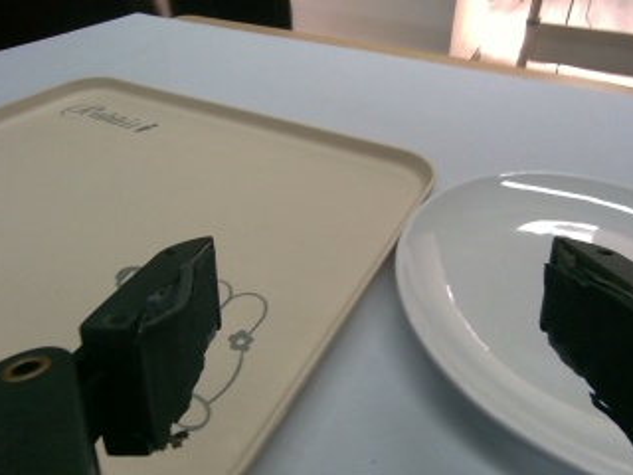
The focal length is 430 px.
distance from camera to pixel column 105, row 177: 32.4 cm
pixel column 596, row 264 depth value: 7.8 cm
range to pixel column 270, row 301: 22.6 cm
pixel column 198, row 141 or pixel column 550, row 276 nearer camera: pixel column 550, row 276
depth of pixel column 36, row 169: 33.7 cm
